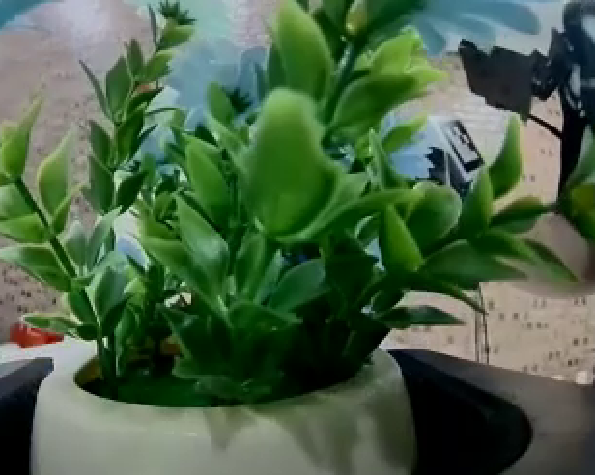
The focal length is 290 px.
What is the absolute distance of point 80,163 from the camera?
165.4 cm

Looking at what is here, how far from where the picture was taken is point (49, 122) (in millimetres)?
1699

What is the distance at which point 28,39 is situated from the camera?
183.8 cm

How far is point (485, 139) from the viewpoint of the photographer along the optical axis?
170.4 cm

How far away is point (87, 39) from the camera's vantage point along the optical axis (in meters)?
1.815

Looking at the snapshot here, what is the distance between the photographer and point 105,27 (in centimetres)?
183.1

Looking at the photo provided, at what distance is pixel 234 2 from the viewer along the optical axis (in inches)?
72.90

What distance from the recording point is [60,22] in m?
1.858

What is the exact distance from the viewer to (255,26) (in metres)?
1.814
